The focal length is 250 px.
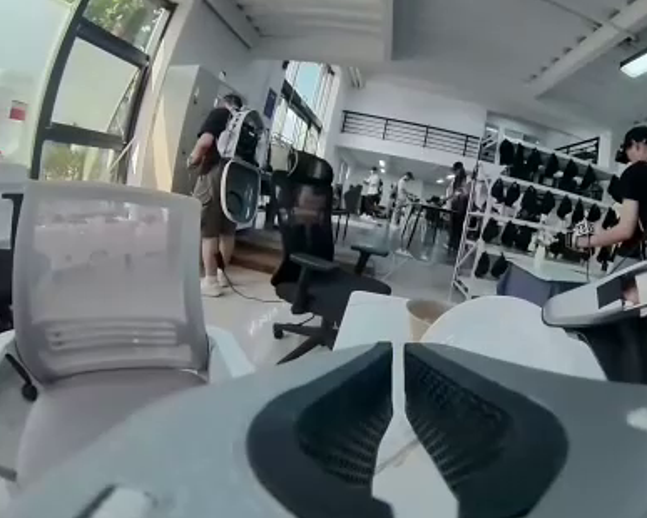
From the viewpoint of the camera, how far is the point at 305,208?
4.604 feet

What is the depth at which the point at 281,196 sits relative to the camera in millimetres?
1267

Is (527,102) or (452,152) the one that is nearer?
(527,102)

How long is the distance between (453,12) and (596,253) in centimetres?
318.5

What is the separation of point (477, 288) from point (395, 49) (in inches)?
118.84

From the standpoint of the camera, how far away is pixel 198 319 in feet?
2.053

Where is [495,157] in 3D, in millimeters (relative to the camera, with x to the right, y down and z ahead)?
(1717, -1020, 2025)

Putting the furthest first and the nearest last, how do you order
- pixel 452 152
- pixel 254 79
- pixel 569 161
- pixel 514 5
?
1. pixel 452 152
2. pixel 254 79
3. pixel 569 161
4. pixel 514 5

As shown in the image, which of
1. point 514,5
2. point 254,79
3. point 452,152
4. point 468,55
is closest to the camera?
point 514,5

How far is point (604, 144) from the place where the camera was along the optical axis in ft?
6.294

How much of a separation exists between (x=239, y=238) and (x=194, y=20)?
95.40 inches

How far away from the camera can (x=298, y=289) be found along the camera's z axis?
116.9cm

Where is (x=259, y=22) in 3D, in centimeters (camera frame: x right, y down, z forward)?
(-101.7, -289.0, 246.8)

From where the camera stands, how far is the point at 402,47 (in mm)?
2312

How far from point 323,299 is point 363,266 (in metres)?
0.506

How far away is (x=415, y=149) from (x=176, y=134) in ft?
12.674

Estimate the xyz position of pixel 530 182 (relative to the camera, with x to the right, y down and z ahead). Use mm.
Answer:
(2088, -746, 1927)

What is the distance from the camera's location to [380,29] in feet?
6.974

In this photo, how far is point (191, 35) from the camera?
1.994 metres

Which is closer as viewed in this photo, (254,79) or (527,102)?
(527,102)

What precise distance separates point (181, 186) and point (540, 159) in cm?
360.2

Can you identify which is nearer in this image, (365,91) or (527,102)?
(527,102)

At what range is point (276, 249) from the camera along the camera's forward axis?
2906 mm
